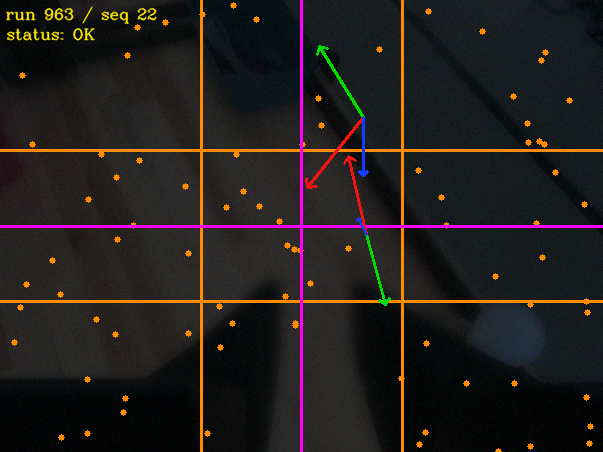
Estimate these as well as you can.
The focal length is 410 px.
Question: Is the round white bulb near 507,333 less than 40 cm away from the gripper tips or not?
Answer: yes

